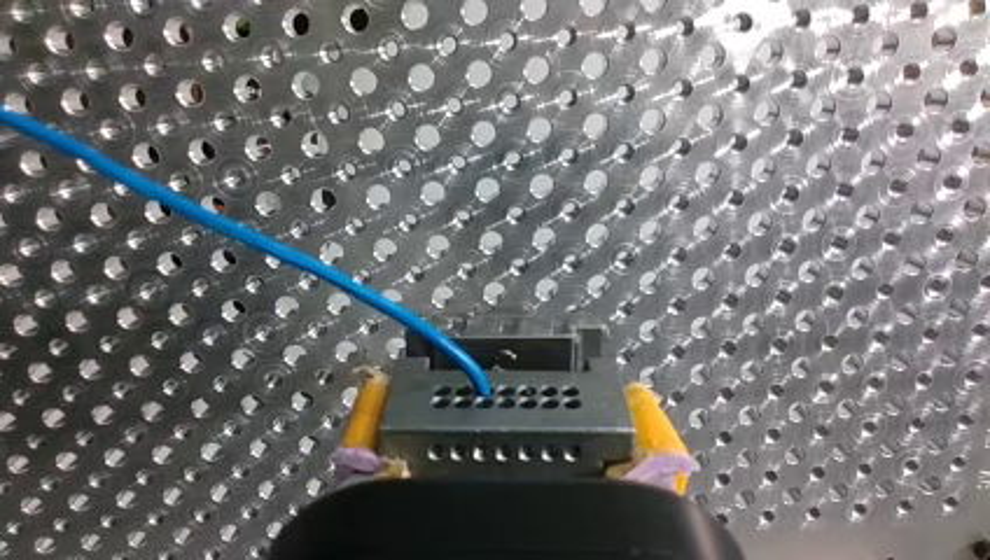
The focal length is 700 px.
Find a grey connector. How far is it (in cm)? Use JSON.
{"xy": [510, 432], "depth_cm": 12.4}
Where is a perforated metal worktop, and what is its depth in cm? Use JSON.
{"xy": [818, 176], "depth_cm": 25.8}
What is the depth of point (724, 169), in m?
0.26
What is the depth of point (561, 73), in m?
0.24
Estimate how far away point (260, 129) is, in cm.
24.9
